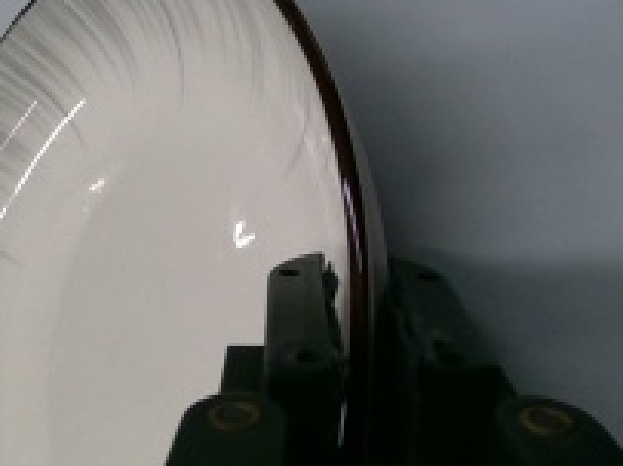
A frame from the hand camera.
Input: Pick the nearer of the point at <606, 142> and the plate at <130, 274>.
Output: the point at <606, 142>
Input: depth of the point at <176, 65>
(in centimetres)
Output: around 16.1 centimetres
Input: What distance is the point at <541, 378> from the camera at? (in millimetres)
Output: around 102 millimetres
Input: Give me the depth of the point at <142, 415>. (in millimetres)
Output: around 164 millimetres
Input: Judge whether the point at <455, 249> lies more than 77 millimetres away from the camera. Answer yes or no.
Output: yes
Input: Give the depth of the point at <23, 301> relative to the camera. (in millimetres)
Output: around 201 millimetres
